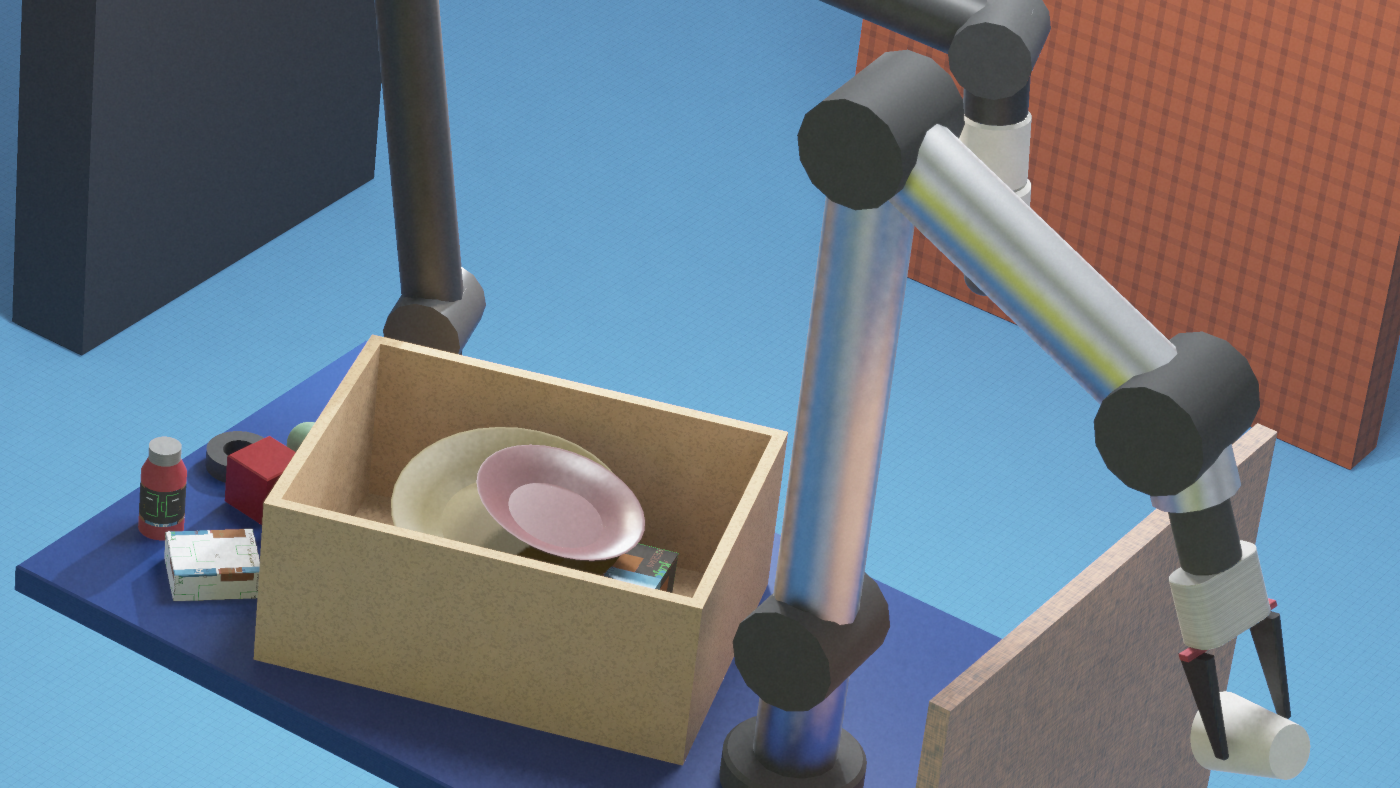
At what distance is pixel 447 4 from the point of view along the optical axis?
6.87m

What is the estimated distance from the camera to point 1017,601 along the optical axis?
5793 mm

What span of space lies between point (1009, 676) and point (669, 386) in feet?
7.05

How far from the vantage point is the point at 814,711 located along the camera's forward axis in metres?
4.26

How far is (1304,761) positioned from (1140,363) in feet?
1.23

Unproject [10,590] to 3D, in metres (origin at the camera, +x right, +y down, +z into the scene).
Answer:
(-0.782, 0.223, 5.609)

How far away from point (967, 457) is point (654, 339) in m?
0.44

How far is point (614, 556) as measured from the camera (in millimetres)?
4390

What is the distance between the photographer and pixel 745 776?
429.5 centimetres

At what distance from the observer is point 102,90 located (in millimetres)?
5841

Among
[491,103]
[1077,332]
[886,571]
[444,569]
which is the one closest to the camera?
[1077,332]

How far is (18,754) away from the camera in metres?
5.36

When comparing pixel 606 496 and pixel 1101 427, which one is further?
pixel 606 496

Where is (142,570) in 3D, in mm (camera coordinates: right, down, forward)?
(-509, 161, 4521)

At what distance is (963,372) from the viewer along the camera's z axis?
6.20m

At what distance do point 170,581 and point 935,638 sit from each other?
0.70m

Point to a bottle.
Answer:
(162, 489)

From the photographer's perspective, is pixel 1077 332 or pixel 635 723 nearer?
pixel 1077 332

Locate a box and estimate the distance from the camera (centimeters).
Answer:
[212, 564], 448.8 centimeters
